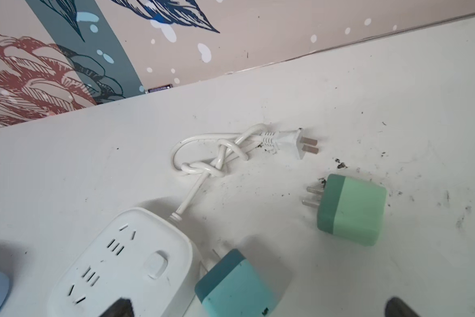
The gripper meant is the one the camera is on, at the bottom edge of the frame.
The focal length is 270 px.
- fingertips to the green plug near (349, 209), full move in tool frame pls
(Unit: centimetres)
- 7.1cm to the right, 3.9cm down and 10.4cm forward
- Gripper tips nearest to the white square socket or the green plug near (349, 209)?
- the green plug
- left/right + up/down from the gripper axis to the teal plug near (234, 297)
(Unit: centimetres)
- 1.4cm to the left and 7.6cm down
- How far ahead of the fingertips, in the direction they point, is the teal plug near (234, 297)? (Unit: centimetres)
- approx. 6.3cm
